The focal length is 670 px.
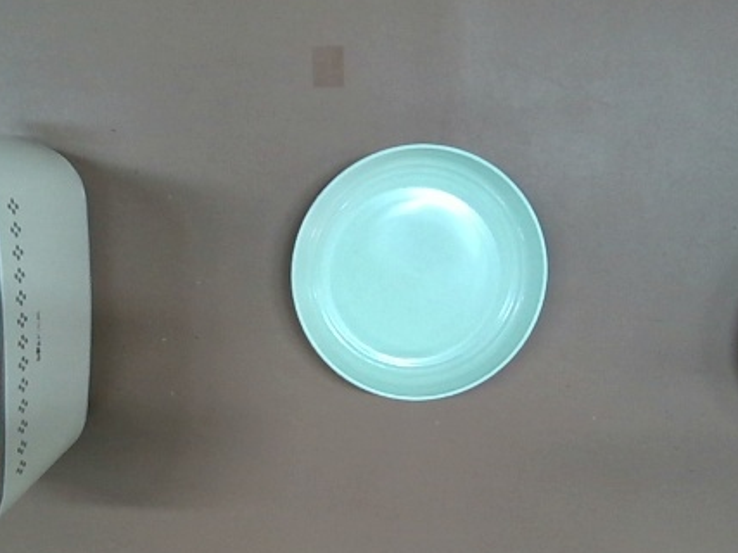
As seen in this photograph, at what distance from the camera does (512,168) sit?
0.550 m

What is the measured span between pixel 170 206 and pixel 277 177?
0.088m

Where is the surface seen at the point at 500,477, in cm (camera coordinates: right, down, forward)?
(11.3, 17.4, 57.4)

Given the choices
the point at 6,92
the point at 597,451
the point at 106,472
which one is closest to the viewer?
the point at 6,92

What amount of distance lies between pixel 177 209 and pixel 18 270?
0.547 feet

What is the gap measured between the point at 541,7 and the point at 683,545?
473 mm

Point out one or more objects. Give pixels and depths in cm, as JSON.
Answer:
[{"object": "toaster", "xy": [25, 329], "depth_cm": 38.3}]

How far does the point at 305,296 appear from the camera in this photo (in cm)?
52.5

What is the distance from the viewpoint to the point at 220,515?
0.553m

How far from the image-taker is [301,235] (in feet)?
1.695

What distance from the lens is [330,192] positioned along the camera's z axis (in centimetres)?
51.6

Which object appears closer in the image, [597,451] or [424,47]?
[424,47]

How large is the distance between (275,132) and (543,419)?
32.5cm

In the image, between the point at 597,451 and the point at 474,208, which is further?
the point at 597,451

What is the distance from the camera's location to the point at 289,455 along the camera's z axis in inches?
21.80

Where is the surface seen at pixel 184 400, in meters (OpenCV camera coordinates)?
(-0.154, 0.103, 0.540)

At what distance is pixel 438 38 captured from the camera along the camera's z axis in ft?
1.755

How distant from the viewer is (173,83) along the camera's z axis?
20.38 inches
